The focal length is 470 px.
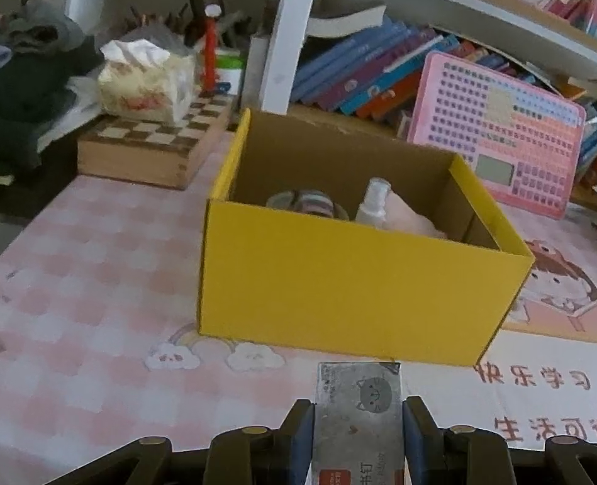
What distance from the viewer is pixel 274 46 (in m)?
0.669

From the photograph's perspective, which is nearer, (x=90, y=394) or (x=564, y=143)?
(x=90, y=394)

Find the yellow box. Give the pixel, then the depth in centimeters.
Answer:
(361, 290), 33.1 centimeters

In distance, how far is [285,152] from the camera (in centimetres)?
49.5

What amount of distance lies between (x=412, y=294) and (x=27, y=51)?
622 mm

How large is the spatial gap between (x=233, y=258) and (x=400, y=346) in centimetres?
15.2

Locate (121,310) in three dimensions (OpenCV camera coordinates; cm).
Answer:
(-14.6, 5.2, 36.1)

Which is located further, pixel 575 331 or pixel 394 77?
pixel 394 77

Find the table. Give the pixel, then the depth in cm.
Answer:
[66, 302], 35.4 cm

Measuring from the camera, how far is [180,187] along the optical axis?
21.34 inches

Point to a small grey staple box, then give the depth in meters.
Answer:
[359, 438], 0.130 meters

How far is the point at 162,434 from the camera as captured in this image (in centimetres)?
27.3

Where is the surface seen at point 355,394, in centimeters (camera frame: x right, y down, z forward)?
(1.8, 4.8, 14.2)

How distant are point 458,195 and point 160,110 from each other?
1.245ft

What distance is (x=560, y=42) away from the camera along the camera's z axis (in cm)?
70.4

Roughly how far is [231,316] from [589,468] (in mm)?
294

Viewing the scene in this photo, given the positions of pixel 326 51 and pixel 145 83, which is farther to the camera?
pixel 326 51

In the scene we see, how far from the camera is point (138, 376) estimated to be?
1.012 feet

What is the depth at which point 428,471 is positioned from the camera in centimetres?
8.7

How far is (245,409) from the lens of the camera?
0.995 feet
